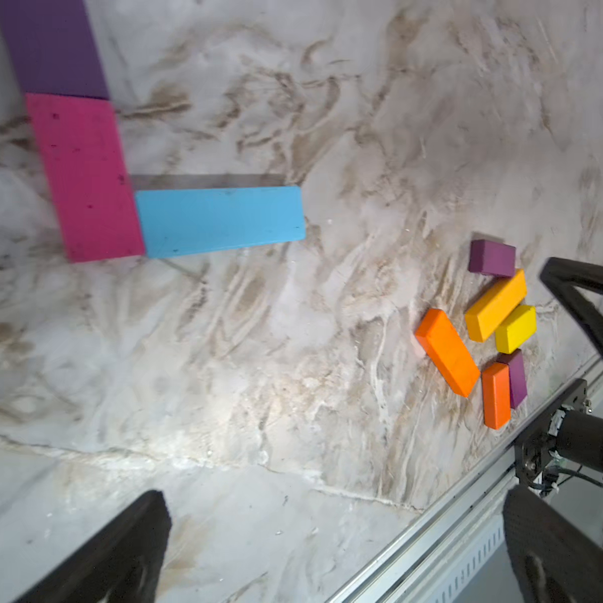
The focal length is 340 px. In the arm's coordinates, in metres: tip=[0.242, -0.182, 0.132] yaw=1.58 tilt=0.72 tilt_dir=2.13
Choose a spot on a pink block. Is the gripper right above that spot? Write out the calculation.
Pink block: at (84, 177)
Spot straight below the gripper: (207, 387)
Gap right in the image ≈ -0.049 m
Gap up in the image ≈ 0.098 m
Image right, in the arm's axes = (cos(yaw), sin(yaw)) = (cos(1.58), sin(1.58)) = (-0.009, 1.000)
Image up, in the arm's axes = (-sin(yaw), cos(yaw)) = (-1.000, -0.009)
Move = gap right × image right + gap up × image up = -0.049 × (-0.009, 1.000) + 0.098 × (-1.000, -0.009) = (-0.098, -0.050) m
New position = tip + move = (0.242, -0.182) + (-0.098, -0.050) = (0.144, -0.232) m
Distance to move = √((-0.098)² + (-0.050)²) = 0.110 m
Lined up (within 0.02 m)? 0.110 ≥ 0.02, so no
